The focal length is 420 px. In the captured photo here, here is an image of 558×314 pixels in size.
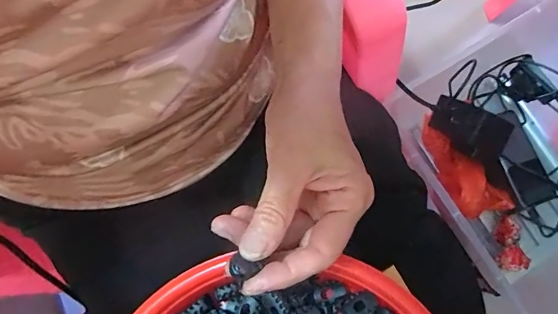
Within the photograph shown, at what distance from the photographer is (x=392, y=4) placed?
335 millimetres

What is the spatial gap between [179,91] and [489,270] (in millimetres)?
342

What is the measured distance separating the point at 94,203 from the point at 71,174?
1.55 inches

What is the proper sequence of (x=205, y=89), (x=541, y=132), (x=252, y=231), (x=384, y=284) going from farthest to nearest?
(x=541, y=132) → (x=205, y=89) → (x=384, y=284) → (x=252, y=231)

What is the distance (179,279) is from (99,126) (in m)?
0.11

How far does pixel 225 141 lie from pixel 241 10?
11.3cm

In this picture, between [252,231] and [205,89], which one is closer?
[252,231]

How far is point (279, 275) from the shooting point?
0.22 m

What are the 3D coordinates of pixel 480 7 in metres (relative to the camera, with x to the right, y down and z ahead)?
(0.419, -0.310, 0.818)

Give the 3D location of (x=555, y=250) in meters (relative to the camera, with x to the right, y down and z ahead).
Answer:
(0.397, 0.134, 0.544)

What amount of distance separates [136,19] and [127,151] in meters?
0.13

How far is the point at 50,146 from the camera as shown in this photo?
304 millimetres

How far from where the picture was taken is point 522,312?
38.7 centimetres

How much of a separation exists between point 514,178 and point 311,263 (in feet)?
1.32

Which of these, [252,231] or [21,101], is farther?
[21,101]

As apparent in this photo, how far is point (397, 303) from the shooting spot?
0.25 m

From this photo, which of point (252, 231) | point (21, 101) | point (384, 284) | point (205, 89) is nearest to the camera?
point (252, 231)

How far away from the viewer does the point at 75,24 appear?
0.24m

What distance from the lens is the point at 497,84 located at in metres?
0.57

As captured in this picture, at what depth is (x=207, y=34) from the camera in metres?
0.30

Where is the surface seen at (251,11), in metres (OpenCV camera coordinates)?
(-0.019, -0.108, 0.322)

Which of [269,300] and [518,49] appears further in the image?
[518,49]

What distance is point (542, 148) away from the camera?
1.864 ft
